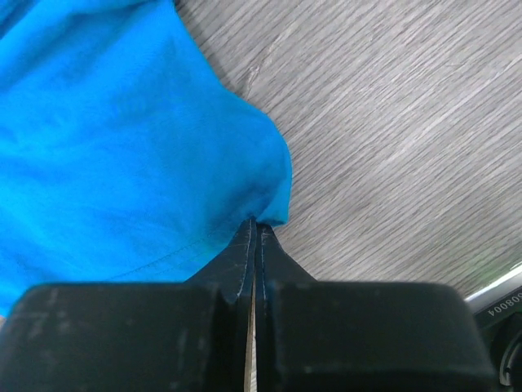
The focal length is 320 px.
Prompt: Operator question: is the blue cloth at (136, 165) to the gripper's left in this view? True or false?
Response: true

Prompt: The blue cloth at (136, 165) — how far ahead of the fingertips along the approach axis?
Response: 21 mm

